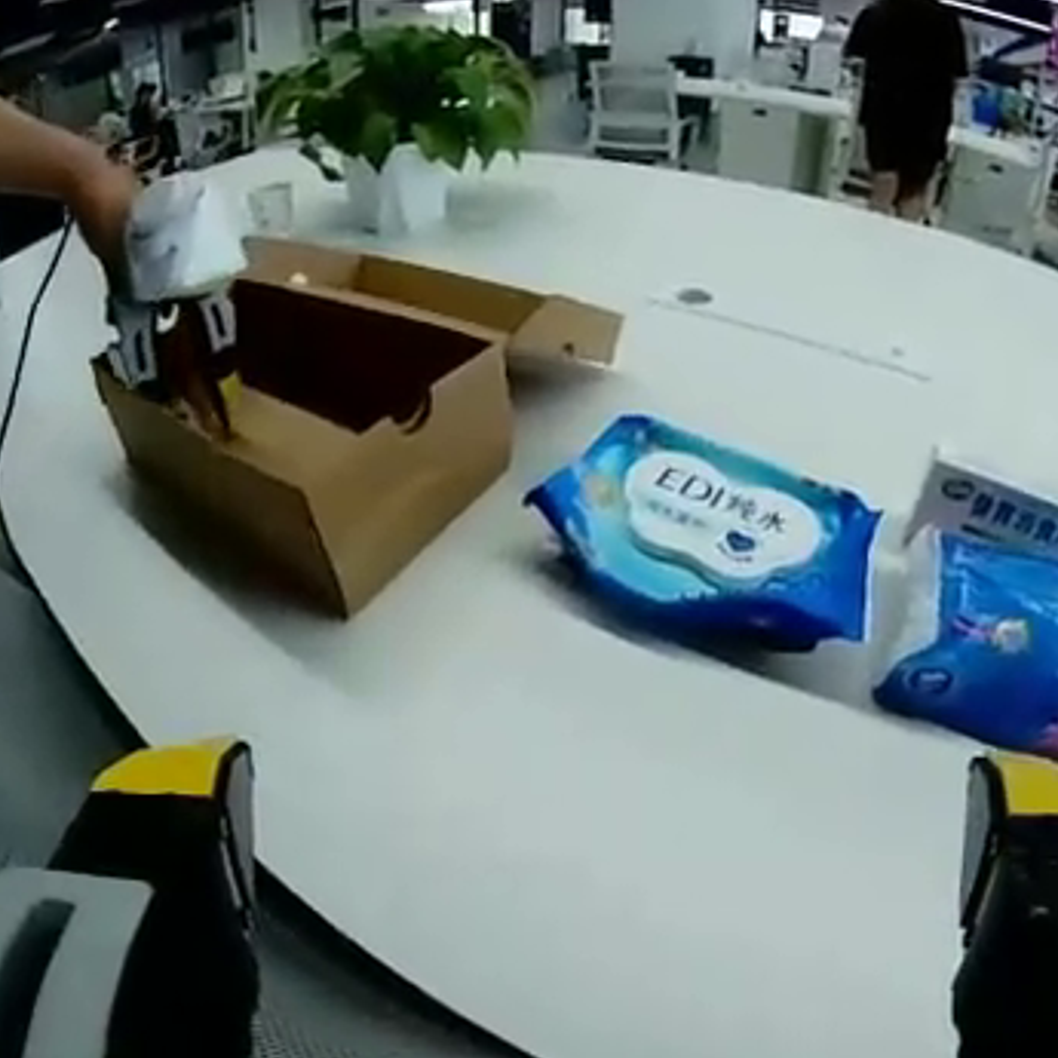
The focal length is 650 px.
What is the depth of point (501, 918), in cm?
19.9
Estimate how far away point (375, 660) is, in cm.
29.5
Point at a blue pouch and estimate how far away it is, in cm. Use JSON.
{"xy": [1013, 654], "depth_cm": 24.2}
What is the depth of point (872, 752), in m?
0.26
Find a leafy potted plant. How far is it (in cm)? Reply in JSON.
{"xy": [412, 102], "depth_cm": 69.8}
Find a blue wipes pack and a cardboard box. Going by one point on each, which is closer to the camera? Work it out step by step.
Blue wipes pack: at (679, 525), depth ≈ 33.1 cm
Cardboard box: at (366, 400), depth ≈ 44.8 cm
Compare the depths: 33.1 < 44.8
Answer: blue wipes pack
